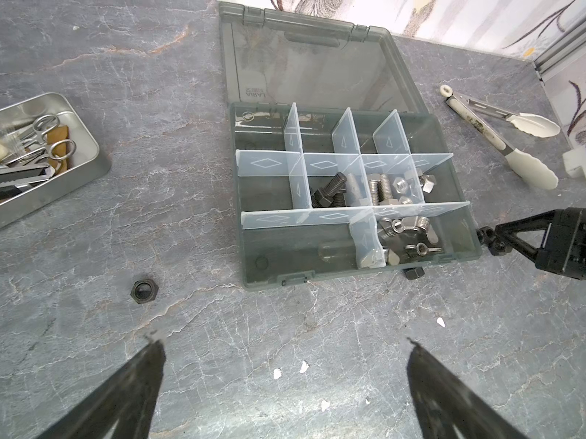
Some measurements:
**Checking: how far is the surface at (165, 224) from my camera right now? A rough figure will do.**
10 inches

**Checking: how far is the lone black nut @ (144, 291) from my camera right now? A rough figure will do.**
10 inches

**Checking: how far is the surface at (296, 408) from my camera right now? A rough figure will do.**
10 inches

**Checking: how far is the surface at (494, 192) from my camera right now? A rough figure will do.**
16 inches

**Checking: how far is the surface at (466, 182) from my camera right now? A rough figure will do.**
16 inches

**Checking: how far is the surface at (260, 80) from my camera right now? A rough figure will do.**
14 inches

